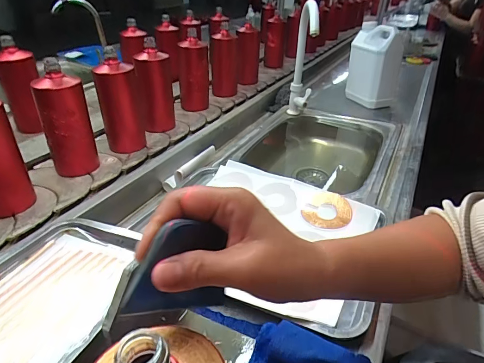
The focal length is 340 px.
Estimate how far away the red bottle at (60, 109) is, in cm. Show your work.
Endpoints: (47, 57), (83, 175)
Real size: about 22.8 cm
Apparent size = sqrt((83 - 47)^2 + (175 - 57)^2) = 123 px
Depth = focal length * real size / apparent size = 340 * 22.8 / 123 = 63.0 cm
